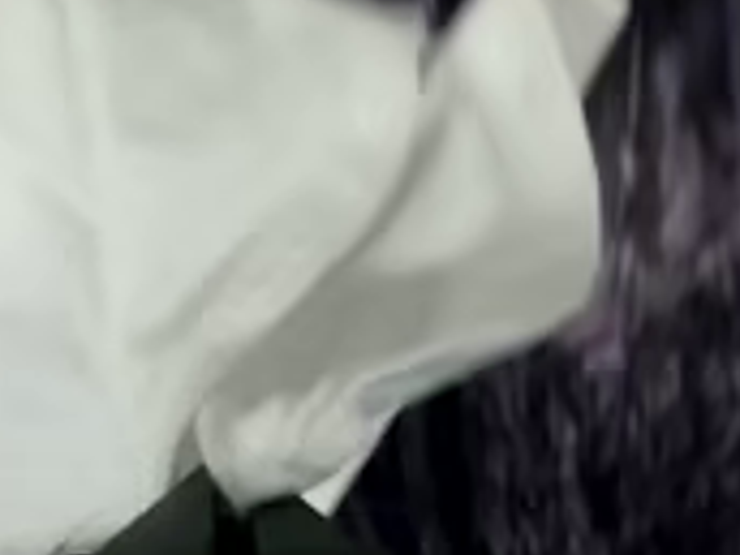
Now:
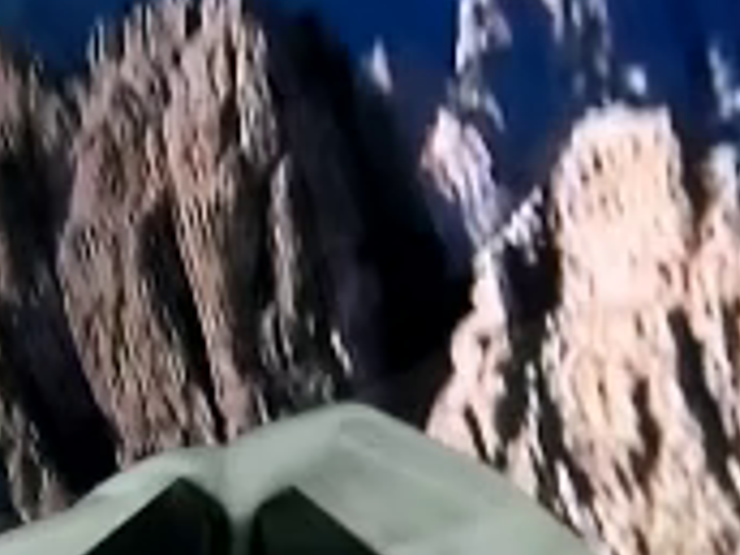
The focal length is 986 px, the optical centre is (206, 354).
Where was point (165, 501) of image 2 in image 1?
on the gripper
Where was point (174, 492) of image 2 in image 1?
on the gripper
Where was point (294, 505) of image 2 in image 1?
on the gripper
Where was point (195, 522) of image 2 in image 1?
on the gripper
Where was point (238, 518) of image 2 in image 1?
on the gripper
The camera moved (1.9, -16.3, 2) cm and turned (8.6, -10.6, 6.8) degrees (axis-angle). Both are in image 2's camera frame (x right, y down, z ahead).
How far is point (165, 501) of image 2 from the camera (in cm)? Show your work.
In image 1: it moves with the camera, so can't triangulate
Estimated depth ≈ 14.4 cm
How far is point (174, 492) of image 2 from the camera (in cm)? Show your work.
In image 1: it moves with the camera, so can't triangulate
Estimated depth ≈ 14.8 cm
